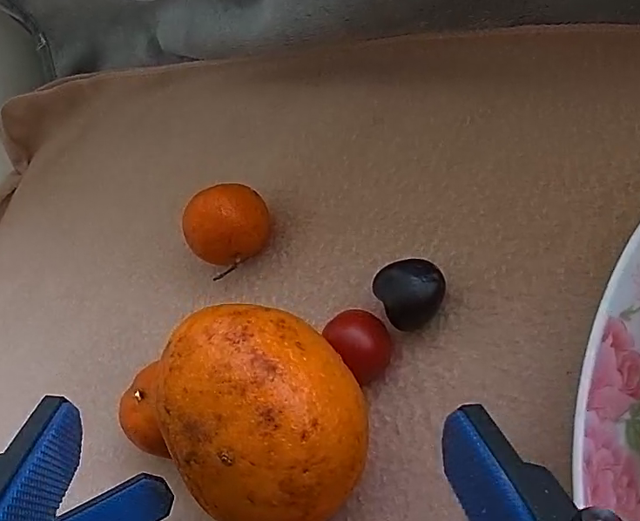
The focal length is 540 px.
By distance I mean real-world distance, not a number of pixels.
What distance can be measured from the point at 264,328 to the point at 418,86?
14.5cm

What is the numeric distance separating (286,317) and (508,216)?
92 millimetres

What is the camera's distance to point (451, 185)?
206mm

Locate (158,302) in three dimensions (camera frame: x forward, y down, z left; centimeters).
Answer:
(25.2, 2.1, 7.8)

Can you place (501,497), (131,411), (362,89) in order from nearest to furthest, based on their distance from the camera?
1. (501,497)
2. (131,411)
3. (362,89)

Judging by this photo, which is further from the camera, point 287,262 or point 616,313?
point 287,262

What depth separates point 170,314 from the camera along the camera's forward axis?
9.63 inches

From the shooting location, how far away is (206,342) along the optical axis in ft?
0.468

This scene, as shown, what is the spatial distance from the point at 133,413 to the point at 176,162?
154mm

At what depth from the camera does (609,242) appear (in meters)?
0.166

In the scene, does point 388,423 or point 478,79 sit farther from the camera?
point 478,79

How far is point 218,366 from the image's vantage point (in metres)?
0.137

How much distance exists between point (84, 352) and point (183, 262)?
0.242ft

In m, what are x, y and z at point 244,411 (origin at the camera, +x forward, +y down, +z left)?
(0.131, 0.038, 0.019)

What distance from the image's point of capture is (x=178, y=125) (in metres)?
0.308

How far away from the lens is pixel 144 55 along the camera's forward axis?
1.101 ft

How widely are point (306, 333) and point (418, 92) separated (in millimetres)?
135

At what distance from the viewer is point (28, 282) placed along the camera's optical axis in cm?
31.6

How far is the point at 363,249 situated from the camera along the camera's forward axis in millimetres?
212

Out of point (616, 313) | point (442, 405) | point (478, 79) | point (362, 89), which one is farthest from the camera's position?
point (362, 89)

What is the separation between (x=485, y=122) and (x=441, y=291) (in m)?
0.079

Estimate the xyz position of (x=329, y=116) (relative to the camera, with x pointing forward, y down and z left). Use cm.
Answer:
(25.2, -6.9, -0.5)
